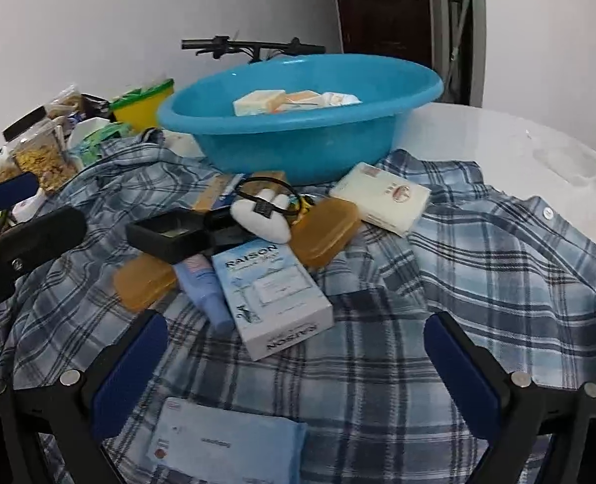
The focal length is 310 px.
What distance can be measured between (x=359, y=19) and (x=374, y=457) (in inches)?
168.18

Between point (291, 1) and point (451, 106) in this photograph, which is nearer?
point (451, 106)

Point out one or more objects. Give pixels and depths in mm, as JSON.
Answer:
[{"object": "RAISON carton", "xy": [278, 295], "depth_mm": 185}, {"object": "plaid shirt", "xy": [468, 290], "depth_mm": 197}, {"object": "flat blue packet", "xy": [228, 451], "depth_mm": 122}]

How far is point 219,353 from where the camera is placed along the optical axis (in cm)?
18.8

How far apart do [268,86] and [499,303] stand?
1.484ft

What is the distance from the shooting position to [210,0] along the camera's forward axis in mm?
1042

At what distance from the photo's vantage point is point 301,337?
0.586 feet

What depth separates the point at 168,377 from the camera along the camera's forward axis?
0.172 meters

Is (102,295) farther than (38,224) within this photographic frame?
Yes

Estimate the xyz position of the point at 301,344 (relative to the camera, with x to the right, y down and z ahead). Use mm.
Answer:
(2, 64, 185)

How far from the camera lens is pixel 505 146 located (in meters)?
0.342

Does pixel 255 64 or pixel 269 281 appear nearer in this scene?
pixel 269 281

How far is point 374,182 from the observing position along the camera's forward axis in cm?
25.8

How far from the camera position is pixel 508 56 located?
0.990 metres

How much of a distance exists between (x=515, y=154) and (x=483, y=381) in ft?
1.289

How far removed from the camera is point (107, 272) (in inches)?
9.80

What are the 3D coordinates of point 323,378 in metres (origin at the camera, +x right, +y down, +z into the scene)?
(0.015, 0.079, 0.164)

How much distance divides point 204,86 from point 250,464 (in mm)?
458
